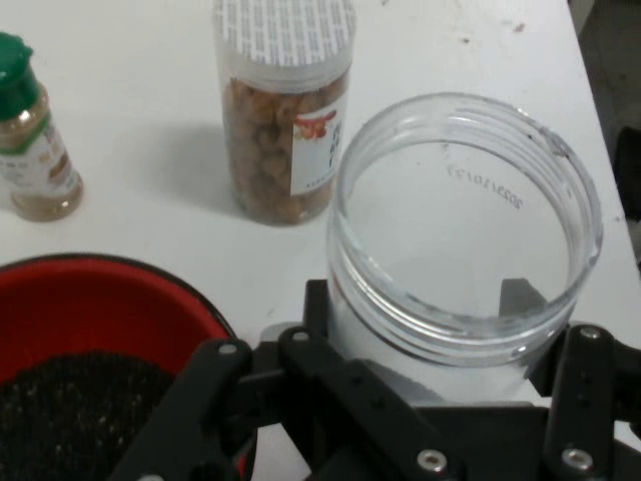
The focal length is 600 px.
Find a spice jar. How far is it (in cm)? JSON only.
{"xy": [283, 49], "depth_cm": 25.9}
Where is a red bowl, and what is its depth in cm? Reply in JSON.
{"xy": [67, 303], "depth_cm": 27.2}
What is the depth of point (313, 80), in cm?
26.5
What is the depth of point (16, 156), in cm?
30.0
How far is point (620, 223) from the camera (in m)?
0.369
